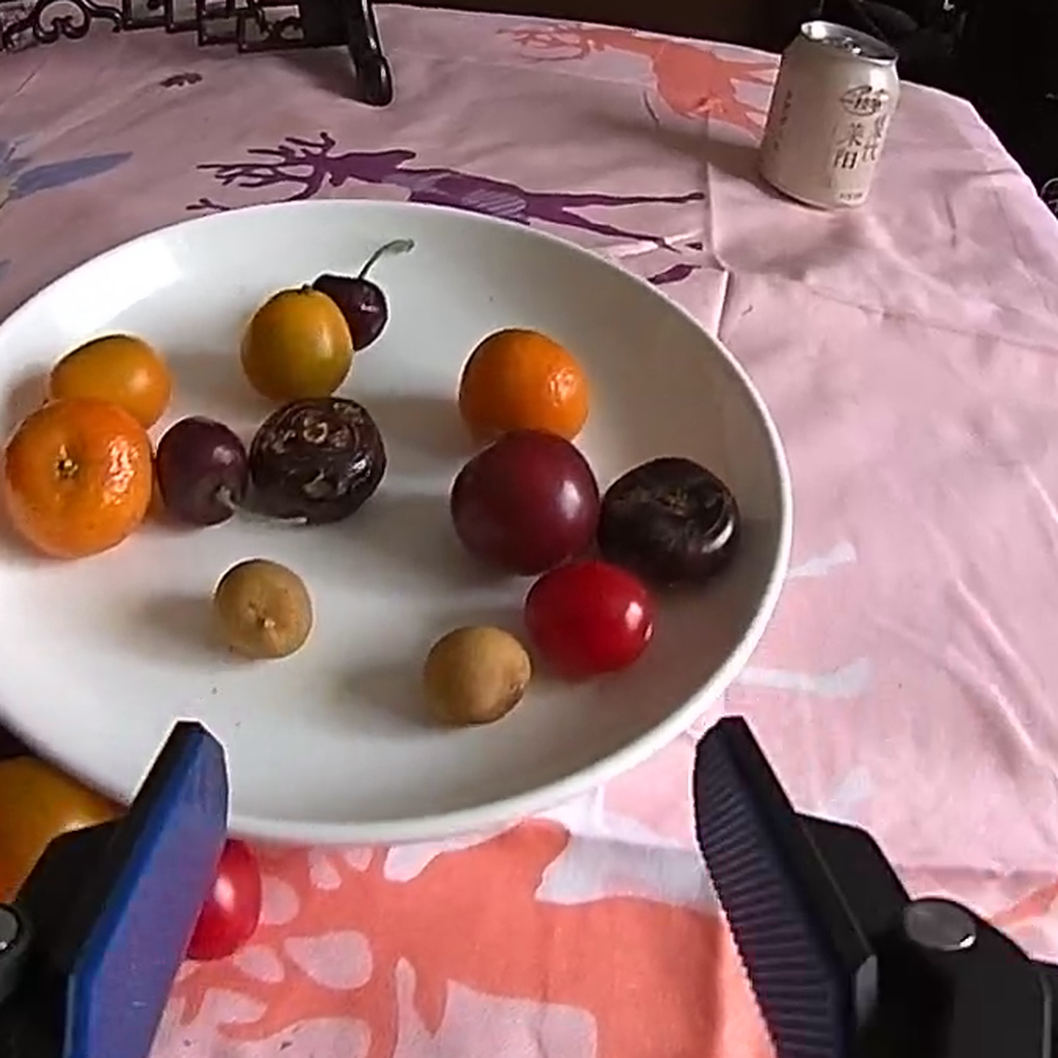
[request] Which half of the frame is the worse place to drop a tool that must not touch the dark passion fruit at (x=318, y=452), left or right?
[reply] Left.
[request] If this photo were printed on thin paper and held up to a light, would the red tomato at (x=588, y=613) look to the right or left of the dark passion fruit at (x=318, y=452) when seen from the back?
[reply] Left.
